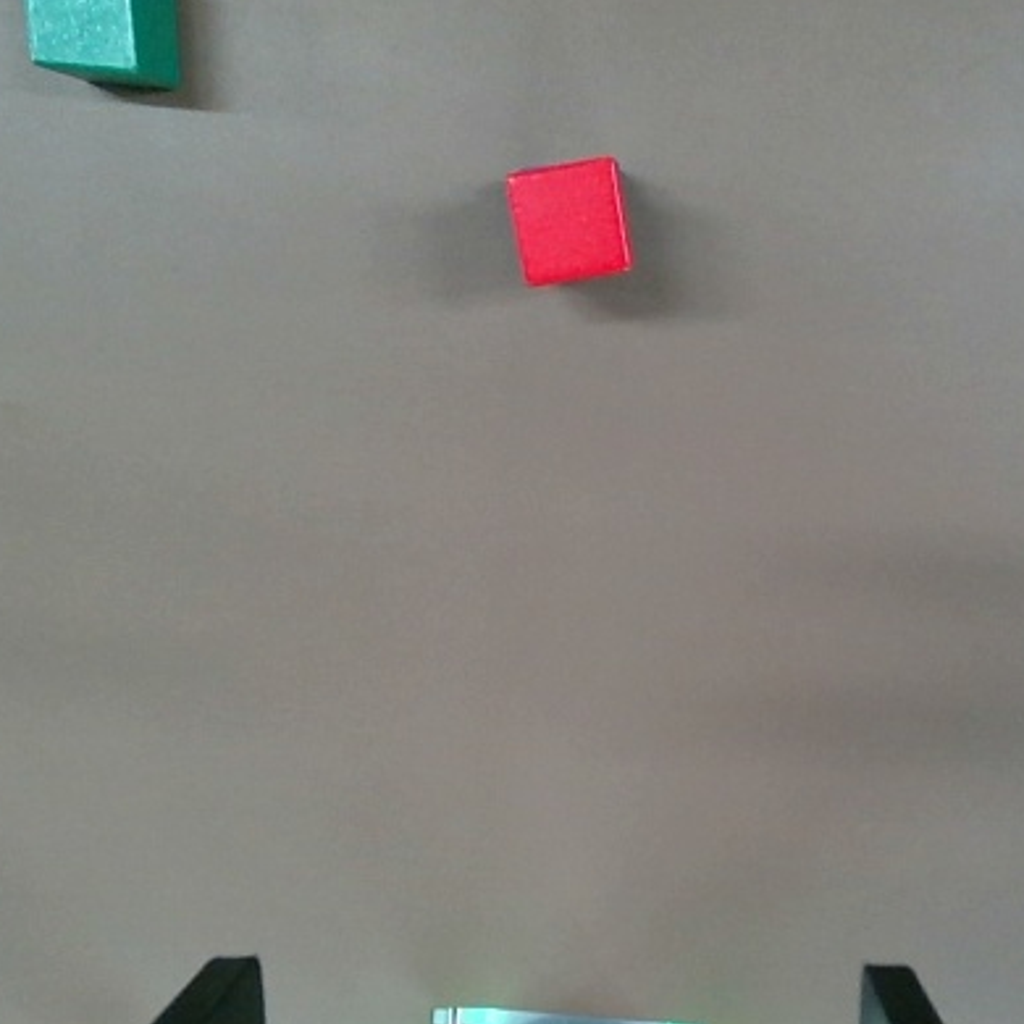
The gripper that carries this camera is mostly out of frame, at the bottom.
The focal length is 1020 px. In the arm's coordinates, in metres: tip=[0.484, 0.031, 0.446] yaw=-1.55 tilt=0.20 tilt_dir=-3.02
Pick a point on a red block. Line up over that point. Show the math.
Red block: pixel (565, 208)
Where the gripper would land: (596, 481)
Offset right in the image ≈ -0.012 m
Offset up in the image ≈ 0.144 m
Image right, in the arm's axes = (cos(yaw), sin(yaw)) = (cos(-1.55), sin(-1.55)) = (0.021, -1.000)
Image up, in the arm's axes = (-sin(yaw), cos(yaw)) = (1.000, 0.021)
Move = offset right × image right + offset up × image up = -0.012 × (0.021, -1.000) + 0.144 × (1.000, 0.021) = (0.144, 0.015) m
New position = tip + move = (0.484, 0.031) + (0.144, 0.015) = (0.628, 0.046) m
Length of the move = √(0.144² + 0.015²) = 0.145 m
Lined up before the move (within 0.02 m)? 0.145 ≥ 0.02, so no
